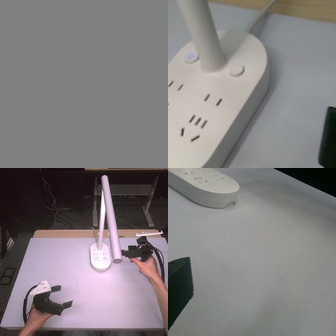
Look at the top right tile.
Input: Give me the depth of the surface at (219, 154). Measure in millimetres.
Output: 204 millimetres.
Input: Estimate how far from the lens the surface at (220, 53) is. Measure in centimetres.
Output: 23.8 centimetres.
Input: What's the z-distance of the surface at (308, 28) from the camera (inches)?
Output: 12.2 inches.
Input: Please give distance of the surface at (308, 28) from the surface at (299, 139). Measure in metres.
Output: 0.136 metres.
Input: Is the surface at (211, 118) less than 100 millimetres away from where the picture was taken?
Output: No.
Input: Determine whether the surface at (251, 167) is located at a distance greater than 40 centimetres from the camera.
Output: No.
